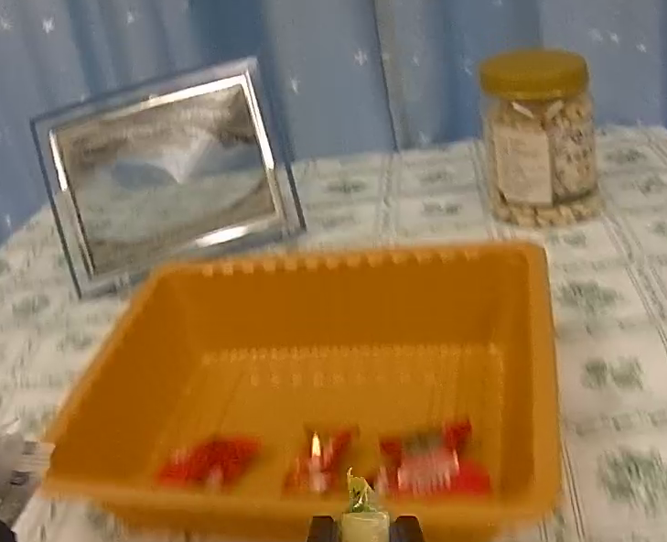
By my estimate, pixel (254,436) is 0.414 metres from the camera.
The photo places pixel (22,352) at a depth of 0.553 metres.
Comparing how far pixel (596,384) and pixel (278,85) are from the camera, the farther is pixel (278,85).
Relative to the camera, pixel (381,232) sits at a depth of 0.624 metres.
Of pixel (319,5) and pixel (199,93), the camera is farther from pixel (319,5).
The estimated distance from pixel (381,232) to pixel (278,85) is 0.274 metres.
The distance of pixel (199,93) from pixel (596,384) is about 0.416 metres.
